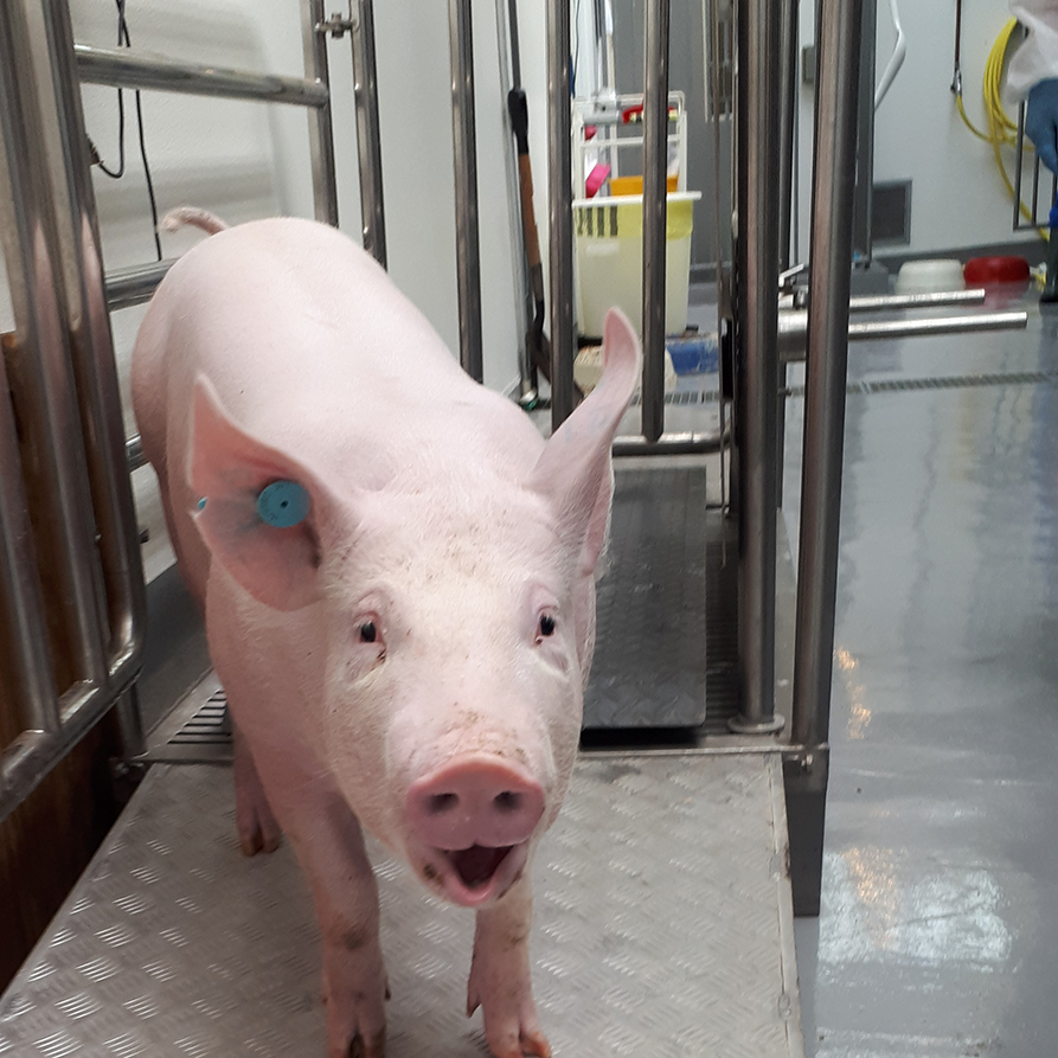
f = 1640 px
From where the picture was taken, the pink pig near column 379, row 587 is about 1.30 m away.
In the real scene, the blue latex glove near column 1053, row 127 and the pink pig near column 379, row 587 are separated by 1.44 m, point to point.
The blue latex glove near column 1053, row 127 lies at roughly 2.33 m from the camera.
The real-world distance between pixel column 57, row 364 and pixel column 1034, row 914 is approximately 1.27 m.
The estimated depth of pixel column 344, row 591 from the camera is 1.32 m.
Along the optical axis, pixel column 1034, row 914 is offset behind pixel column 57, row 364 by 0.30 m.
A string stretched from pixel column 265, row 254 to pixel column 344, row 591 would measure 0.52 m.
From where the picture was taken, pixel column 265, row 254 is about 1.69 m away.
